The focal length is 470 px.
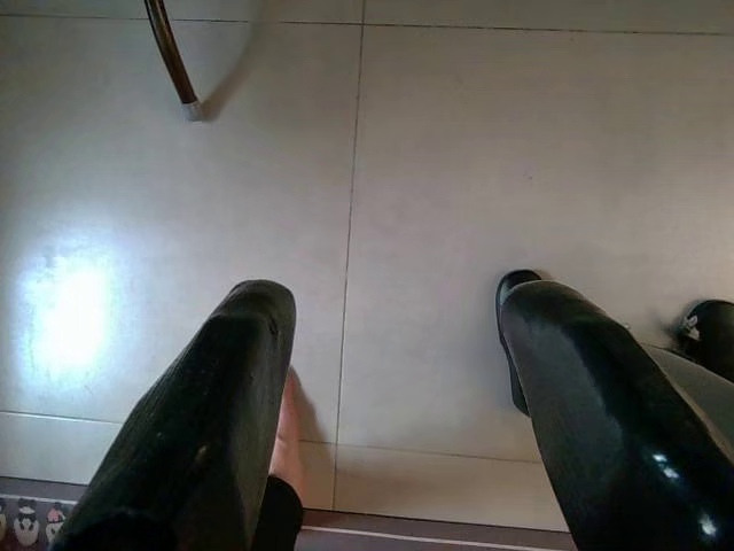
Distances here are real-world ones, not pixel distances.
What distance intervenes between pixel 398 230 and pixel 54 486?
0.65 metres

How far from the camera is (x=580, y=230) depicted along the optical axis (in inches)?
24.54

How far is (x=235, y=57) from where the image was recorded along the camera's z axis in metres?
0.65

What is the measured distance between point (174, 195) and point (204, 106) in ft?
0.44

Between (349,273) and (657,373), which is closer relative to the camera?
(657,373)

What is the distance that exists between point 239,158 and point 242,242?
117 mm

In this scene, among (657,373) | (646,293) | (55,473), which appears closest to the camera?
(657,373)

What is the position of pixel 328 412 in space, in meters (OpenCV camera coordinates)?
(-0.059, 0.197, 0.670)

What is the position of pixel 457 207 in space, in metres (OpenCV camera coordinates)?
(0.117, -0.091, 0.633)

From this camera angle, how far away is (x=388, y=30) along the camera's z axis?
630 mm

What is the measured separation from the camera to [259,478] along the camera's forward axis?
0.08 meters

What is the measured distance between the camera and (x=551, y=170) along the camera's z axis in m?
0.62

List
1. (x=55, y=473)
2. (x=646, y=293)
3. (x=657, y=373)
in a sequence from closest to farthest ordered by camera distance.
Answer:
(x=657, y=373) → (x=646, y=293) → (x=55, y=473)

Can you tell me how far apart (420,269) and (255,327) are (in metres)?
0.57

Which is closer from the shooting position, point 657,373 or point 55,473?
point 657,373

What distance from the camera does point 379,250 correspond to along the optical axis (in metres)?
0.65

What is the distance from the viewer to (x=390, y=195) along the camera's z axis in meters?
0.64

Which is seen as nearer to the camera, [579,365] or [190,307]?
[579,365]

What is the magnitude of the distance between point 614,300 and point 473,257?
0.20 metres

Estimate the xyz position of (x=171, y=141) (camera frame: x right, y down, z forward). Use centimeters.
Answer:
(-28.2, -18.9, 66.6)

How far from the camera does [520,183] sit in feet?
2.05

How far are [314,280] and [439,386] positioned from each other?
8.94 inches

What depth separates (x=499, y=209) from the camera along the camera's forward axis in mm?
628
